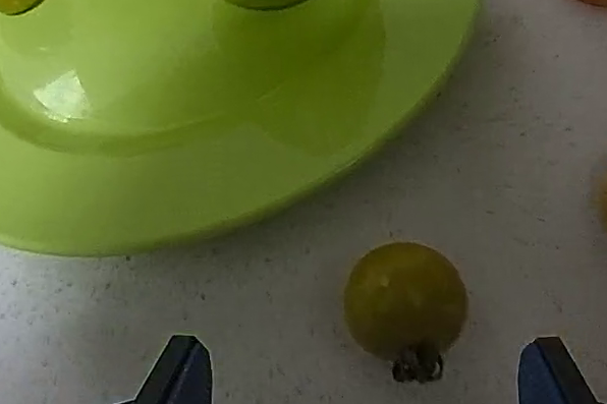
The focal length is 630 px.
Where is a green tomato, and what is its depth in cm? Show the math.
Pixel: (402, 295)
Endpoints: (347, 282), (459, 335)
Span in pixels = √((459 - 347)² + (335 - 282)²) = 124 px
Physical span ≈ 2.8 cm
Depth = focal length × physical span / span in pixels = 630 × 2.8 / 124 = 14.2 cm
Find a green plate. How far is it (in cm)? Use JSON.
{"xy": [136, 111], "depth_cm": 17.9}
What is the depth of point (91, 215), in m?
0.151
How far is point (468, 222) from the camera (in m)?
0.169
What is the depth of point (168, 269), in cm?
16.2
